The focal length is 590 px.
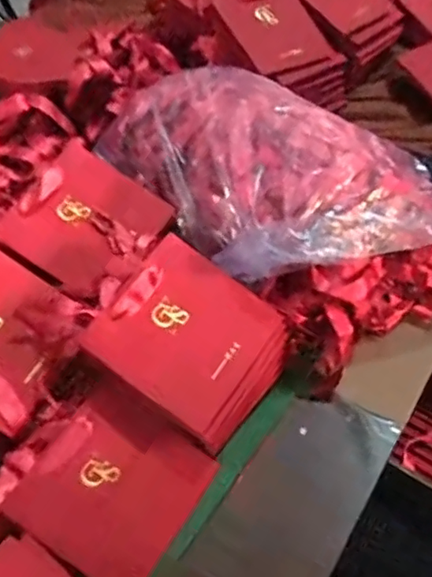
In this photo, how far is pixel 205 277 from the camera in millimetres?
565

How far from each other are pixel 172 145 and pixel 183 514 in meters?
0.39

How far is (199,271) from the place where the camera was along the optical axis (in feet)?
1.85

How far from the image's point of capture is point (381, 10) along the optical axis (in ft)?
3.00

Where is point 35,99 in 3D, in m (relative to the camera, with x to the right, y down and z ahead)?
(-0.226, -0.238, 0.761)

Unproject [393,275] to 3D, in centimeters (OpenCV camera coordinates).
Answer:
(18.9, -1.4, 61.5)

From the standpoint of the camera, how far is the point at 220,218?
0.62 meters

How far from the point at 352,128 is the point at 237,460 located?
1.236 feet

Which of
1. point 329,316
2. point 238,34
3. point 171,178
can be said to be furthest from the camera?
point 238,34

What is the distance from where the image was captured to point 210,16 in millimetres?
797

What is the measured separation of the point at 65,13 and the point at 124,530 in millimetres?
848

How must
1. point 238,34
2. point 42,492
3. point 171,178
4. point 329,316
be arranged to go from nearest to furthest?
point 42,492
point 329,316
point 171,178
point 238,34

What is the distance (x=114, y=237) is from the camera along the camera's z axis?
2.062 ft

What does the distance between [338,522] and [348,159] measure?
1.183ft

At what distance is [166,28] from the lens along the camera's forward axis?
90.0cm

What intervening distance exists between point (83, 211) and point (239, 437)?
28.9cm

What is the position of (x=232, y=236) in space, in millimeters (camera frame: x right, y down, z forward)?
(18, -53, 598)

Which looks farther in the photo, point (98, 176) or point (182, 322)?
point (98, 176)

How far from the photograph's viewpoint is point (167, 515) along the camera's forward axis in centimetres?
54.2

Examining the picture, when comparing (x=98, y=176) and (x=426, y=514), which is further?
(x=98, y=176)

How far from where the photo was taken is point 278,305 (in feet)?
1.90

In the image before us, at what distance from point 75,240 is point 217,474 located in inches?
10.99
